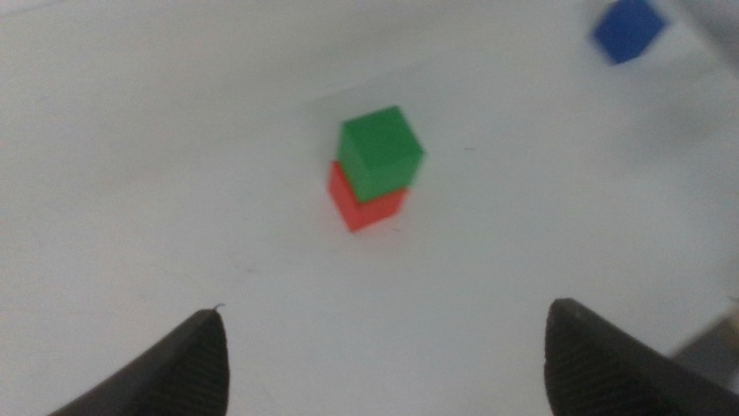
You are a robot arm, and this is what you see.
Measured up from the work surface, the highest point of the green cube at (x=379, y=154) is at 0.100 m.
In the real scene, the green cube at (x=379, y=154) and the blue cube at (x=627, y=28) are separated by 0.374 m, point to point.
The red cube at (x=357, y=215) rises 0.053 m from the work surface.
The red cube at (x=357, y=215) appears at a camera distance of 0.437 m.
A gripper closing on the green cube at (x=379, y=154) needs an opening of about 0.063 m.
